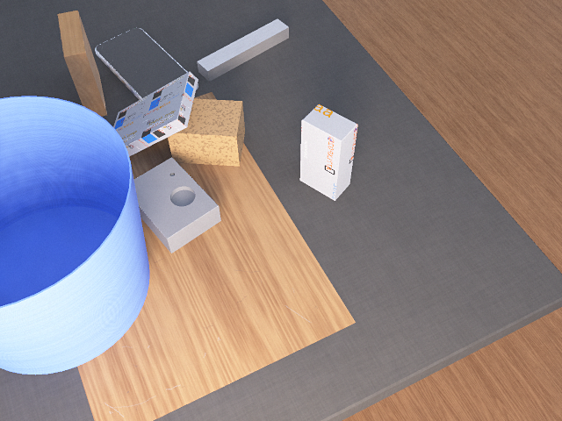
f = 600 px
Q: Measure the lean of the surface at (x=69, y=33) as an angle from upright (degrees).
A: 90°
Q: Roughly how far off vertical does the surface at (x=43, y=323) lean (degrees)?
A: 5°
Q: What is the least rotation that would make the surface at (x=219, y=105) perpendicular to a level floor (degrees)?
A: 90°
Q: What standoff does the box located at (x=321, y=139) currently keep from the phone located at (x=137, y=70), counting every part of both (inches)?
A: 7.3 inches
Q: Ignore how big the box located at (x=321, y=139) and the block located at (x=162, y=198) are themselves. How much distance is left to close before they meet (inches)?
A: 3.9 inches
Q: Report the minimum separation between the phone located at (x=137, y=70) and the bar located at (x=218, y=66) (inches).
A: 0.6 inches
